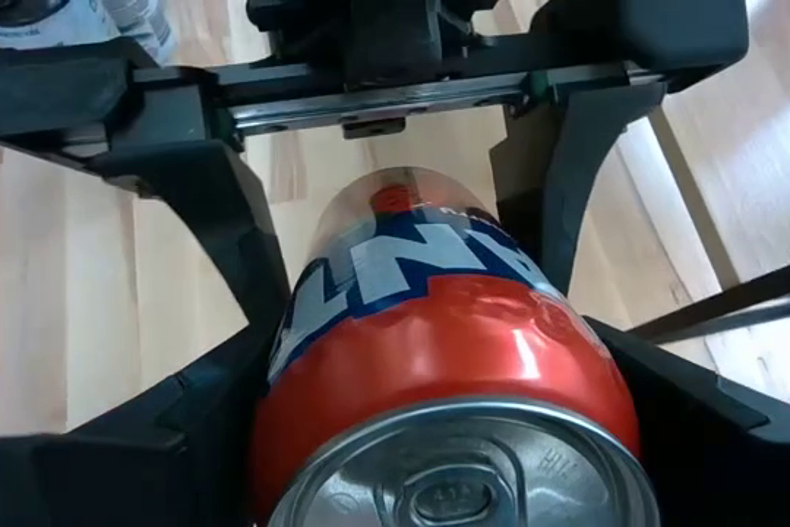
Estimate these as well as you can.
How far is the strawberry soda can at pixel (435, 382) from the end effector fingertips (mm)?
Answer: 55 millimetres
